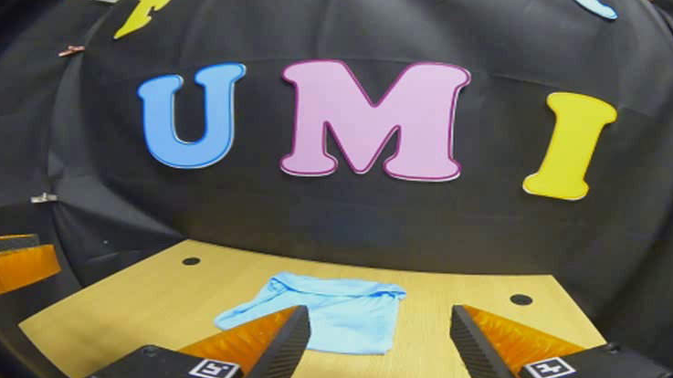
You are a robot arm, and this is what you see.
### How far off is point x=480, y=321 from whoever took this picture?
106 millimetres.

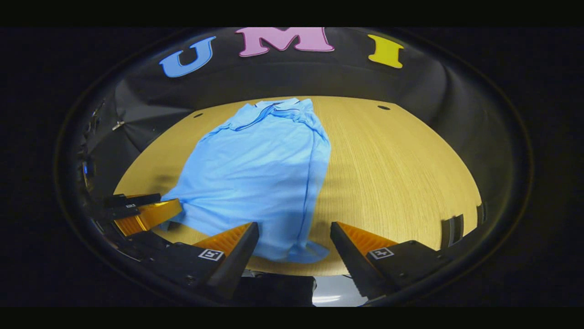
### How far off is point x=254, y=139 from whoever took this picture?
327 millimetres.

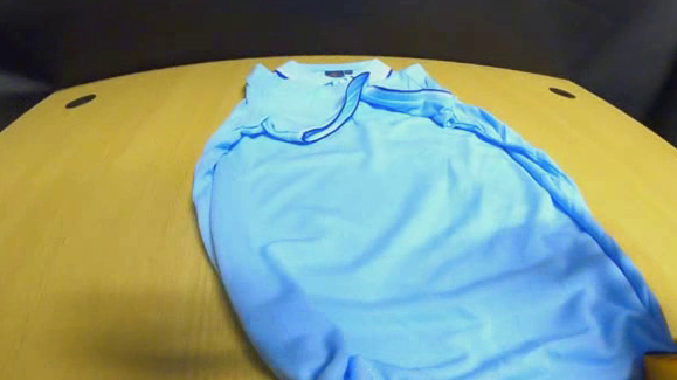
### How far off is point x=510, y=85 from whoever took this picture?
558 millimetres.

